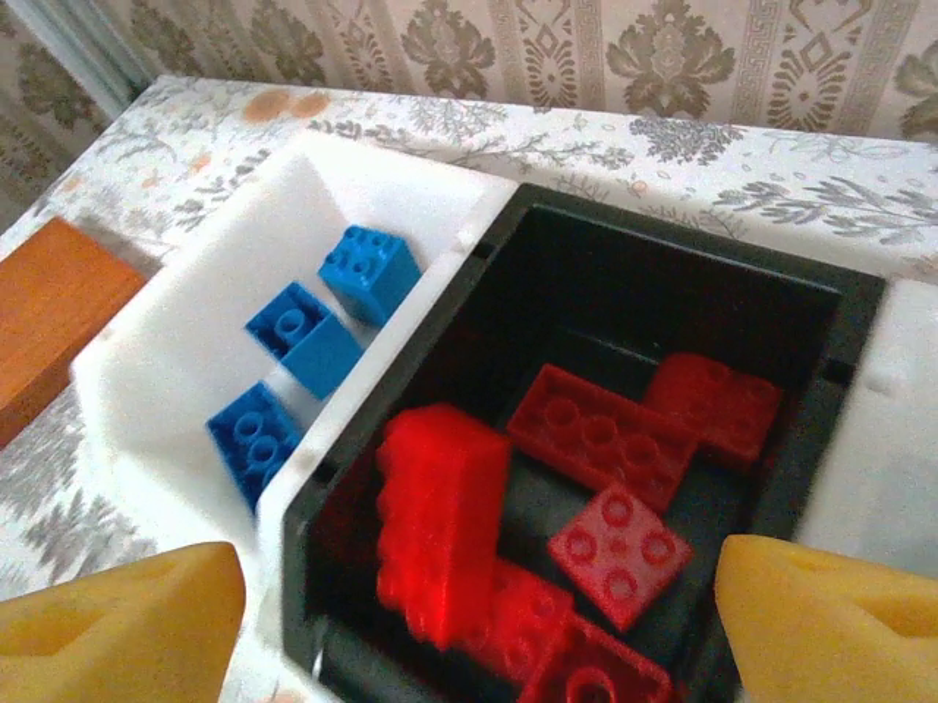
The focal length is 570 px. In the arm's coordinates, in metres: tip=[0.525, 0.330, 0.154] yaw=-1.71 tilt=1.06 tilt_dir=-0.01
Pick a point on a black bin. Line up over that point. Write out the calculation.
Black bin: pixel (660, 249)
Spot straight below the gripper: (552, 643)
Offset right in the image ≈ 0.051 m
Offset up in the image ≈ 0.107 m
Image right, in the arm's axes = (cos(yaw), sin(yaw)) = (cos(-1.71), sin(-1.71)) = (-0.139, -0.990)
Image up, in the arm's axes = (-sin(yaw), cos(yaw)) = (0.990, -0.139)
Move = offset right * image right + offset up * image up = 0.051 * (-0.139, -0.990) + 0.107 * (0.990, -0.139) = (0.099, -0.065) m
Target = tip + move = (0.525, 0.330) + (0.099, -0.065) = (0.624, 0.265) m
Length of the move = sqrt(0.099^2 + (-0.065)^2) = 0.118 m
Lined up already (within 0.02 m)? 0.118 >= 0.02, so no
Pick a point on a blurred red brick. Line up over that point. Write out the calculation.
Blurred red brick: pixel (440, 520)
Spot straight below the gripper: (552, 643)
Offset right in the image ≈ -0.024 m
Offset up in the image ≈ 0.029 m
Image right, in the arm's axes = (cos(yaw), sin(yaw)) = (cos(-1.71), sin(-1.71)) = (-0.139, -0.990)
Image up, in the arm's axes = (-sin(yaw), cos(yaw)) = (0.990, -0.139)
Move = offset right * image right + offset up * image up = -0.024 * (-0.139, -0.990) + 0.029 * (0.990, -0.139) = (0.032, 0.020) m
Target = tip + move = (0.525, 0.330) + (0.032, 0.020) = (0.557, 0.350) m
Length of the move = sqrt(0.032^2 + 0.020^2) = 0.038 m
Lined up already (within 0.02 m)? 0.038 >= 0.02, so no
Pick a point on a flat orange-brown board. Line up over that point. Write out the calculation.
Flat orange-brown board: pixel (52, 300)
Spot straight below the gripper: (552, 643)
Offset right in the image ≈ -0.286 m
Offset up in the image ≈ 0.200 m
Image right, in the arm's axes = (cos(yaw), sin(yaw)) = (cos(-1.71), sin(-1.71)) = (-0.139, -0.990)
Image up, in the arm's axes = (-sin(yaw), cos(yaw)) = (0.990, -0.139)
Move = offset right * image right + offset up * image up = -0.286 * (-0.139, -0.990) + 0.200 * (0.990, -0.139) = (0.238, 0.255) m
Target = tip + move = (0.525, 0.330) + (0.238, 0.255) = (0.763, 0.585) m
Length of the move = sqrt(0.238^2 + 0.255^2) = 0.349 m
Lined up already (within 0.02 m)? 0.349 >= 0.02, so no
